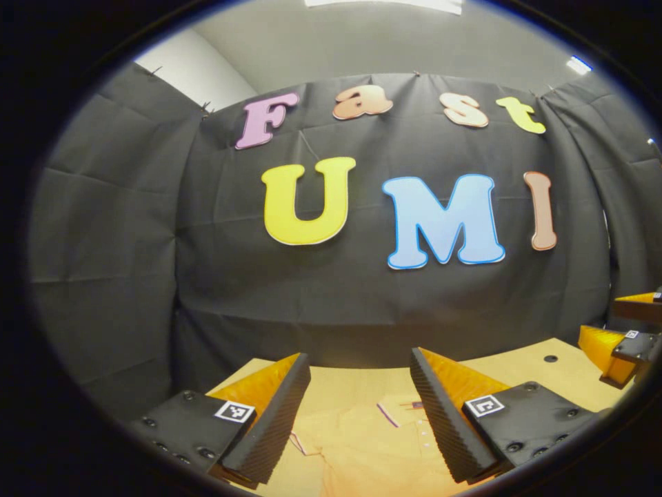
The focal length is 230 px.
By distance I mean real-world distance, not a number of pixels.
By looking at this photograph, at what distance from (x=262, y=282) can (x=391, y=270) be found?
30.0cm

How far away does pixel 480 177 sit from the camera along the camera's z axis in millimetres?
412

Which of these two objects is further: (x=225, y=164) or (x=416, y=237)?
(x=225, y=164)

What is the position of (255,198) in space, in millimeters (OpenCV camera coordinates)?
(-195, -144, 529)

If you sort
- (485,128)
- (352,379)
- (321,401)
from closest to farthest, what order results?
1. (321,401)
2. (352,379)
3. (485,128)

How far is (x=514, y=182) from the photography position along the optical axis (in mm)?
393

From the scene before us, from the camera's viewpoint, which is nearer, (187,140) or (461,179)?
(461,179)

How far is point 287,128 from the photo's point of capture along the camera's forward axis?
20.81 inches

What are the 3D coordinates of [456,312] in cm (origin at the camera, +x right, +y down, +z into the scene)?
(27.5, 16.1, 41.0)

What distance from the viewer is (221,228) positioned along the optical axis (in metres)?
0.536

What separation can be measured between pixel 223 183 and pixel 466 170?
637 mm

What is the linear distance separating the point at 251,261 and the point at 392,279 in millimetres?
334

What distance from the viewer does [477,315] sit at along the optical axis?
0.401m

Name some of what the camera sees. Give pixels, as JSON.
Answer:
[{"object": "wooden table", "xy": [528, 369]}]

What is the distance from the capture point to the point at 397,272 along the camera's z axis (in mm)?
443

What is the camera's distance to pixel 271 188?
0.509 meters

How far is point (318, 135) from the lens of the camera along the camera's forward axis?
50.7 cm

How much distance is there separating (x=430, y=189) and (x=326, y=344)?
0.465 metres
